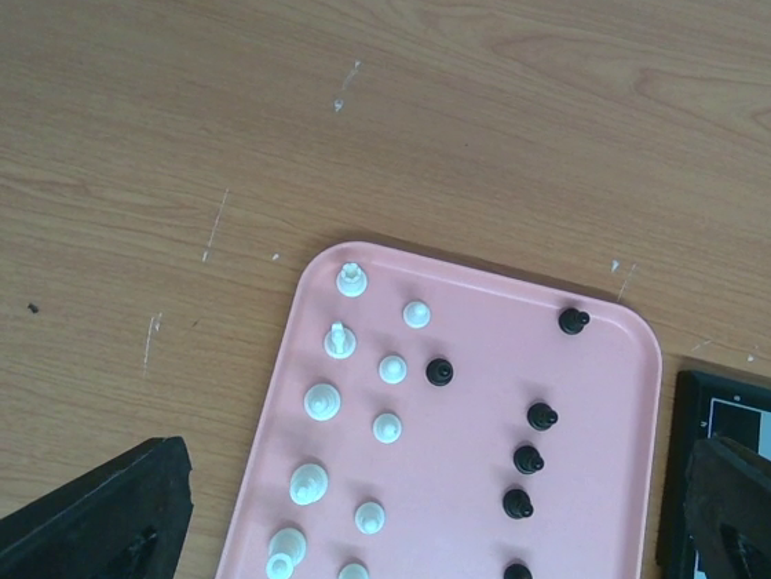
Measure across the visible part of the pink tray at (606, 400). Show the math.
Physical size ~ 22.3 cm
Edges: (260, 420), (651, 463)
Size in pixels = sqrt((651 - 260)**2 + (463 - 420)**2) = 393 px
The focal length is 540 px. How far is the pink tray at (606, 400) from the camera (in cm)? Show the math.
Distance from the camera = focal length * physical size / size in pixels = 540 * 22.3 / 393 = 30.6 cm
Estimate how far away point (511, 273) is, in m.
0.336
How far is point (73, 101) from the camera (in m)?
0.322
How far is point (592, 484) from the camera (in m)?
0.310
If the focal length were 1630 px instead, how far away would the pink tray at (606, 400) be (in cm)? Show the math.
Distance from the camera = focal length * physical size / size in pixels = 1630 * 22.3 / 393 = 92.5 cm
